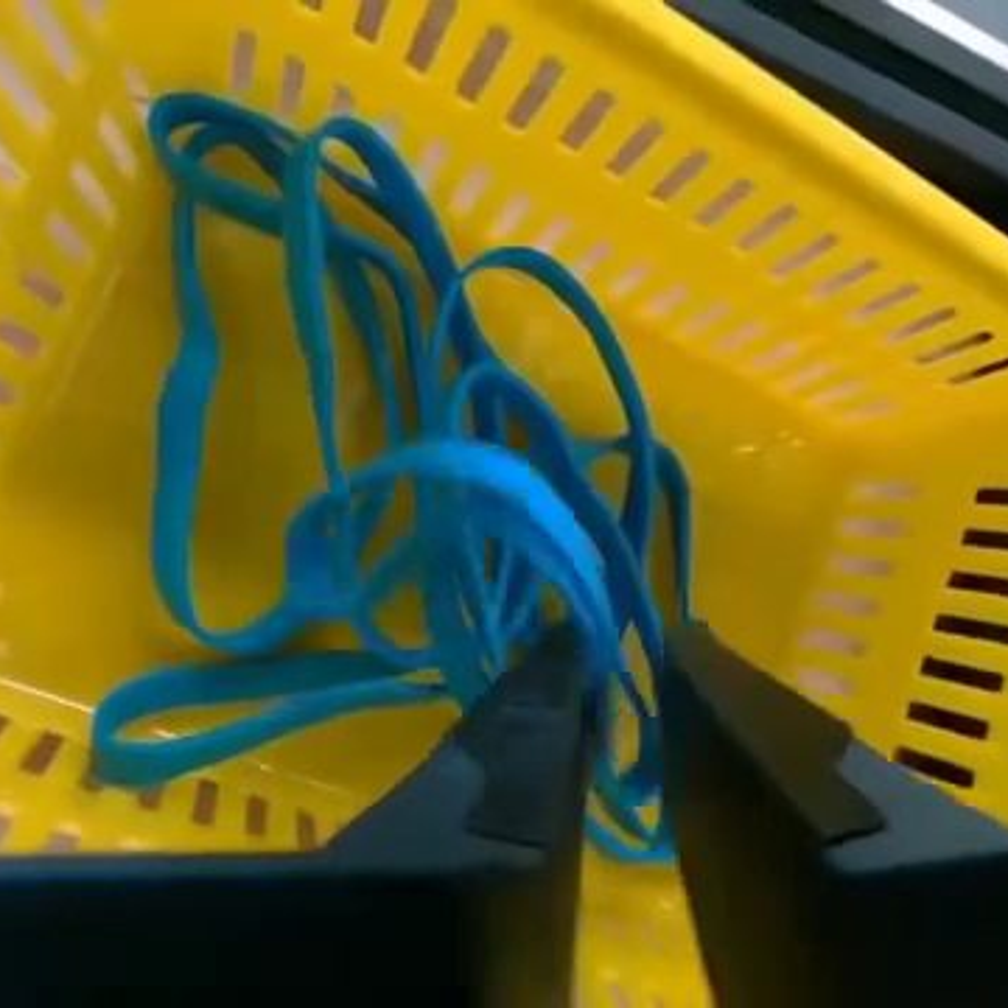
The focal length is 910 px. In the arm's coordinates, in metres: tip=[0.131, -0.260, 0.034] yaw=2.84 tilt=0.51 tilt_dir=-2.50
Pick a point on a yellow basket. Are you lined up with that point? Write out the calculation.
Yellow basket: at (925, 418)
Going straight down, the gripper lands at: (541, 630)
Gap right in the picture ≈ 0.061 m
Gap up in the picture ≈ 0.035 m
Picture right, in the arm's axes = (cos(yaw), sin(yaw)) = (cos(2.84), sin(2.84)) = (-0.955, 0.297)
Picture up, in the arm's axes = (-sin(yaw), cos(yaw)) = (-0.297, -0.955)
Move = gap right × picture right + gap up × picture up = 0.061 × (-0.955, 0.297) + 0.035 × (-0.297, -0.955) = (-0.069, -0.015) m
Target = tip + move = (0.131, -0.260) + (-0.069, -0.015) = (0.062, -0.275) m
Distance to move = √((-0.069)² + (-0.015)²) = 0.071 m
Lined up (within 0.02 m)? 0.071 ≥ 0.02, so no
